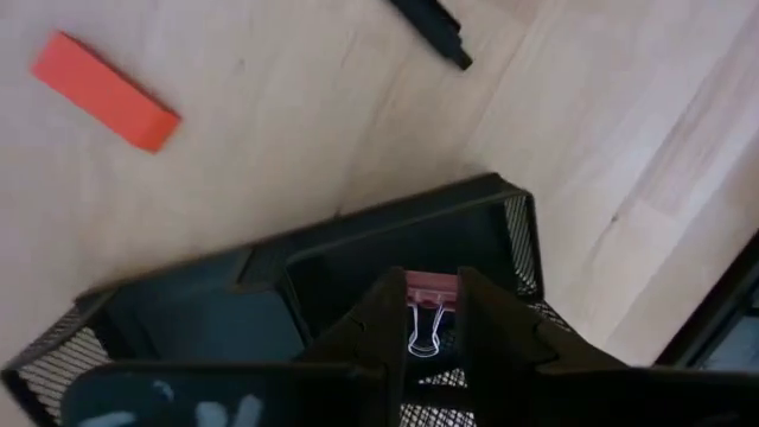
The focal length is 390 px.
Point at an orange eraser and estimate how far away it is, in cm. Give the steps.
Position in the image: (69, 69)
Endpoints: (91, 113), (119, 74)
Apparent span = √((119 − 91)² + (113 − 74)²) = 48 px
Physical span ≈ 1.9 cm
Depth = focal length × physical span ÷ apparent span = 390 × 1.9 ÷ 48 = 15.4 cm
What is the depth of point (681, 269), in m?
0.226
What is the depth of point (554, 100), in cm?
18.2
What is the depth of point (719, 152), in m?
0.204
